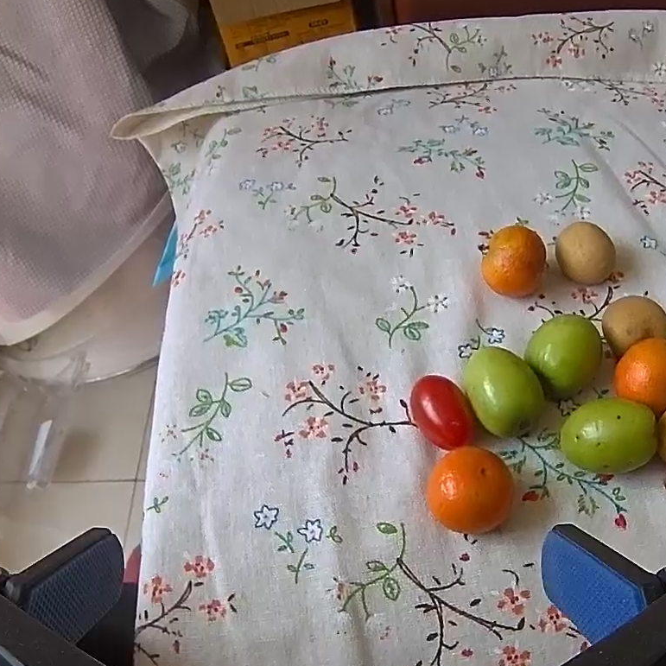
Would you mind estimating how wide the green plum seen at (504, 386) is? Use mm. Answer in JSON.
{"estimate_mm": 26}

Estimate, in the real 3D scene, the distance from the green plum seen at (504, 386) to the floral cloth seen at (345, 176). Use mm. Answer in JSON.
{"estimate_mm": 173}

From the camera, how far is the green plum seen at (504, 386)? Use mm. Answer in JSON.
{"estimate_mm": 226}

